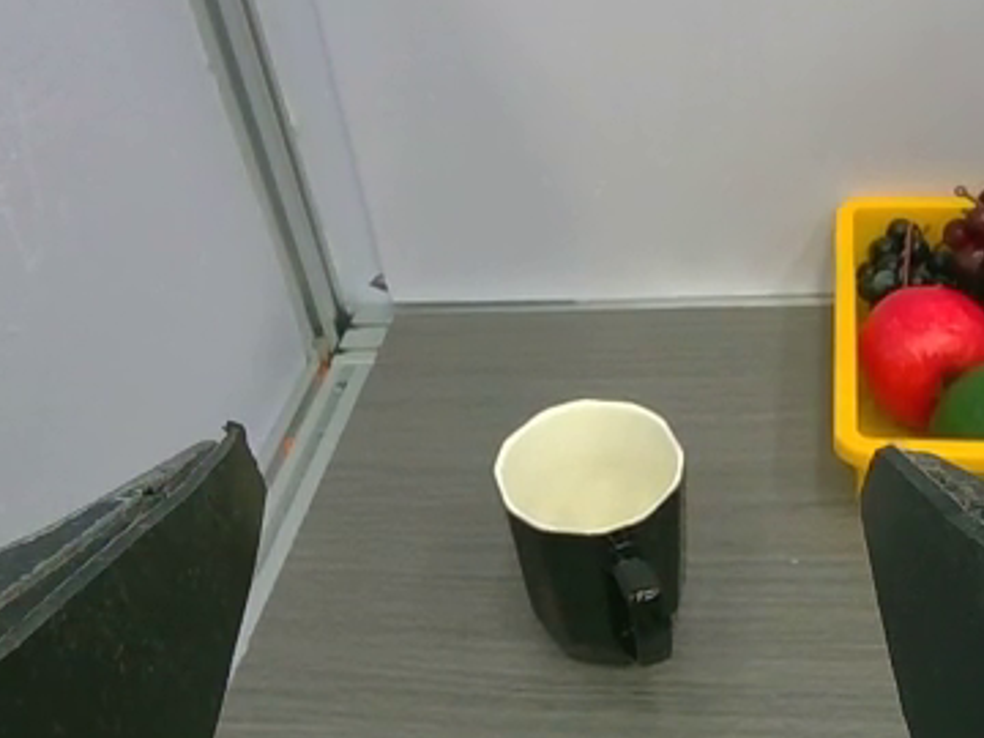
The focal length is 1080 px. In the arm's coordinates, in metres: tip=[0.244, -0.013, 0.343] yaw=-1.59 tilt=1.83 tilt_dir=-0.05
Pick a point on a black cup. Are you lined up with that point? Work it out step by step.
Black cup: at (586, 476)
Where the gripper would land if lowered vertically: below the image
Error right in the image ≈ -0.023 m
Error up in the image ≈ 0.268 m
Image right, in the arm's axes = (cos(yaw), sin(yaw)) = (cos(-1.59), sin(-1.59)) = (-0.019, -1.000)
Image up, in the arm's axes = (-sin(yaw), cos(yaw)) = (1.000, -0.019)
Move = error right · image right + error up · image up = -0.023 · (-0.019, -1.000) + 0.268 · (1.000, -0.019) = (0.268, 0.018) m
Goal = tip + move = (0.244, -0.013) + (0.268, 0.018) = (0.512, 0.005) m
Length of the move = √(0.268² + 0.018²) = 0.269 m
Lined up (within 0.02 m)? 0.269 ≥ 0.02, so no
